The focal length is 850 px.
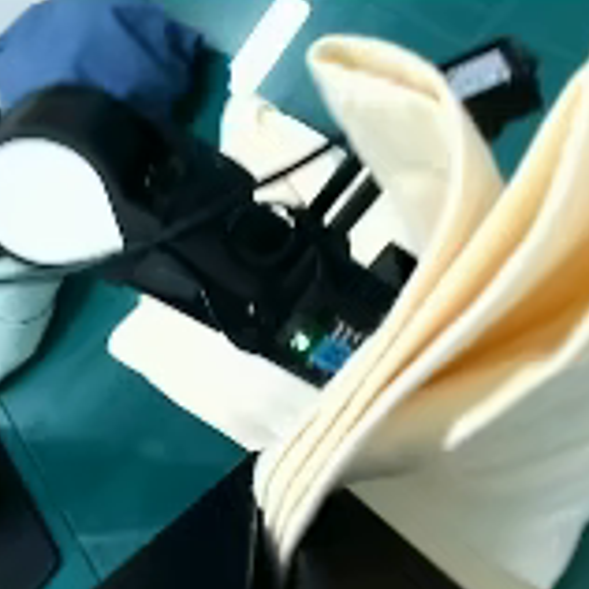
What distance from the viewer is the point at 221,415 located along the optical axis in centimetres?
53.6

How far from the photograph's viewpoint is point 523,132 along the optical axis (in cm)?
48.0

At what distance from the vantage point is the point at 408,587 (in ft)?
0.36

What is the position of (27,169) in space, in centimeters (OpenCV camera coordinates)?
(-10.9, -5.1, 34.5)

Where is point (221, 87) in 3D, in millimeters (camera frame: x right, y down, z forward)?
(-53, -150, 627)

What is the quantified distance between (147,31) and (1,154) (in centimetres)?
32.9

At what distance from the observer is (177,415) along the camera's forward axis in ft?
1.88

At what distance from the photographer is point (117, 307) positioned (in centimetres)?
63.3

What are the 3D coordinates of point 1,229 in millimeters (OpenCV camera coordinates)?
(-127, -28, 365)

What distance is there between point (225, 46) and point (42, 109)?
1.032 ft

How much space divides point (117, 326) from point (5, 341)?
95 millimetres

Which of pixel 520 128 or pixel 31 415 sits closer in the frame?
pixel 520 128

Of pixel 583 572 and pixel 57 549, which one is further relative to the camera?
pixel 57 549

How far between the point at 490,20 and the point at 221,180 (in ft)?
0.75

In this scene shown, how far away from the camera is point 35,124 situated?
0.34 meters

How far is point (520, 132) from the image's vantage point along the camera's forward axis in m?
0.48

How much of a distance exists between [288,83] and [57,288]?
24.5 centimetres

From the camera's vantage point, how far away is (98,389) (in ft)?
2.05

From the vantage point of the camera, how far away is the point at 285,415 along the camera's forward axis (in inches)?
20.06
